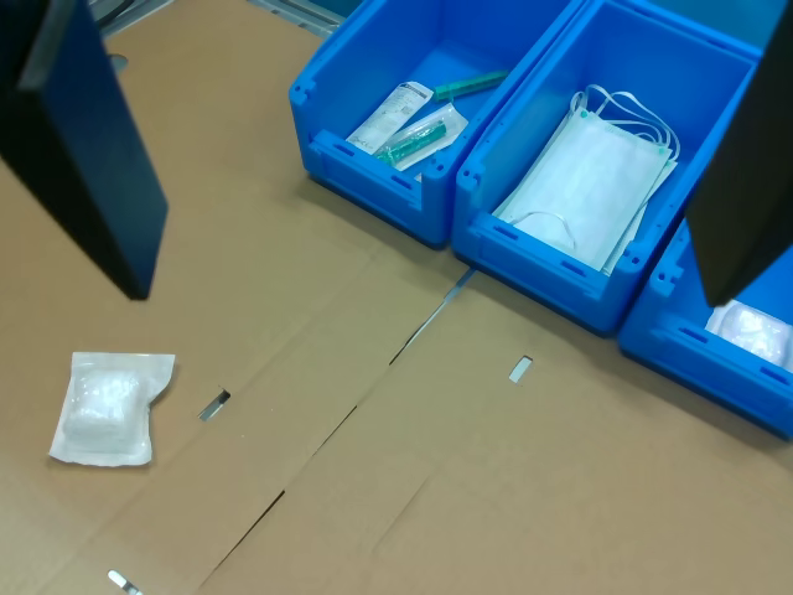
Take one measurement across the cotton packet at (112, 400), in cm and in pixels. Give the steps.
Physical size ≈ 8.0 cm
Edges: (98, 465), (124, 353)
Apparent size = √((124 − 98)² + (465 − 353)²) = 115 px
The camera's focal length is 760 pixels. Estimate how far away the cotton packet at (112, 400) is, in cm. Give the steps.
Distance = focal length × physical size ÷ apparent size = 760 × 8.0 ÷ 115 = 52.9 cm
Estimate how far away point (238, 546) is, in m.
0.49
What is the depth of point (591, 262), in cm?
63.4
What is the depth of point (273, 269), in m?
0.63
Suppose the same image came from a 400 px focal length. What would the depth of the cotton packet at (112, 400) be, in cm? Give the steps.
Distance = focal length × physical size ÷ apparent size = 400 × 8.0 ÷ 115 = 27.8 cm
